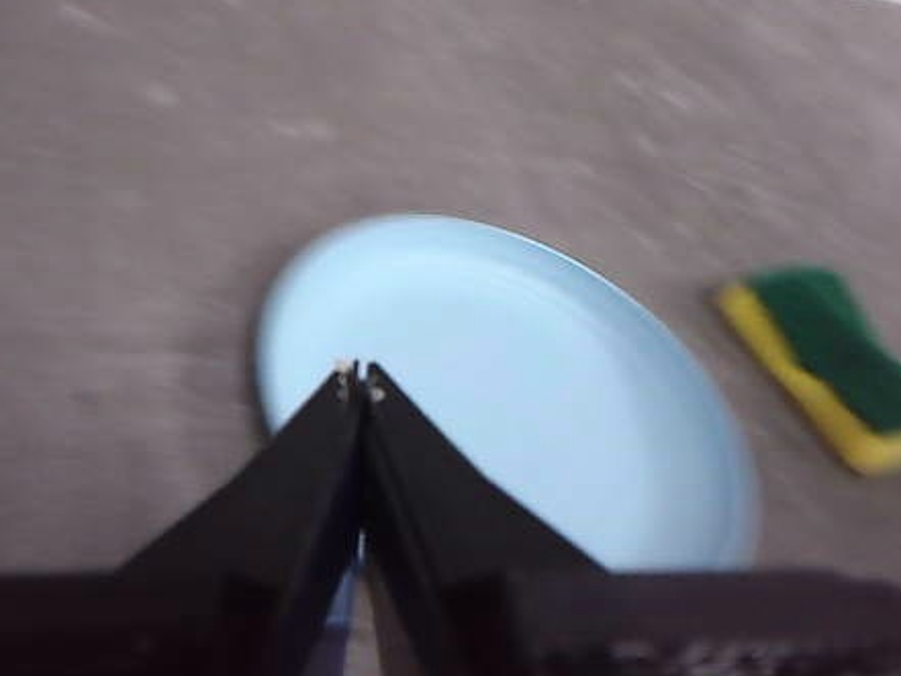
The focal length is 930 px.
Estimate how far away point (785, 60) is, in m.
0.813
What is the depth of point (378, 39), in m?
0.602
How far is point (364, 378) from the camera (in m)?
0.125
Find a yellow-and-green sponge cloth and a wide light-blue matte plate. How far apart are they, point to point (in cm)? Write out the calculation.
Yellow-and-green sponge cloth: pixel (881, 415), depth: about 43.4 cm
Wide light-blue matte plate: pixel (540, 368), depth: about 40.6 cm
Offset in the image plane: about 16.6 cm
Depth offset = 43.4 - 40.6 = 2.8 cm
Distance = sqrt(offset in the image plane^2 + depth offset^2) = sqrt(16.6^2 + 2.8^2) = 16.8 cm
